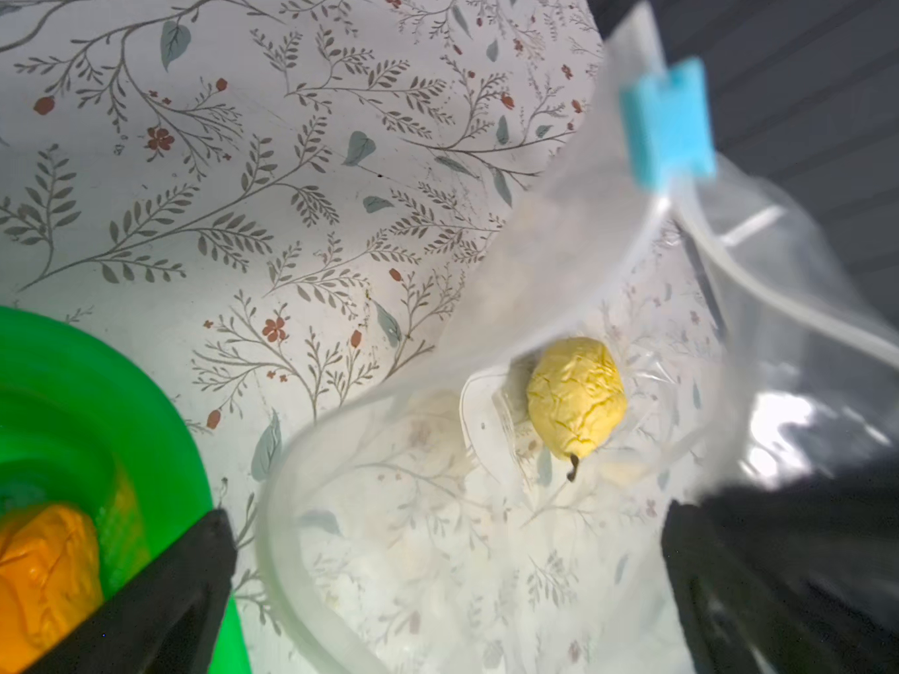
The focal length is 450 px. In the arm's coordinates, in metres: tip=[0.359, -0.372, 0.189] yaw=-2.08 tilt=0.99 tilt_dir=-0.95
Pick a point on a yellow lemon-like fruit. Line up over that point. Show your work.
Yellow lemon-like fruit: at (24, 587)
Where the gripper would land: (262, 501)
Gap right in the image ≈ -0.080 m
Gap up in the image ≈ -0.019 m
Image right, in the arm's axes = (cos(yaw), sin(yaw)) = (cos(-2.08), sin(-2.08)) = (-0.487, -0.873)
Image up, in the arm's axes = (-sin(yaw), cos(yaw)) = (0.873, -0.487)
Move = gap right * image right + gap up * image up = -0.080 * (-0.487, -0.873) + (-0.019) * (0.873, -0.487) = (0.022, 0.079) m
New position = tip + move = (0.359, -0.372) + (0.022, 0.079) = (0.381, -0.293) m
Distance to move = sqrt(0.022^2 + 0.079^2) = 0.082 m
Lined up already (within 0.02 m)? 0.082 >= 0.02, so no
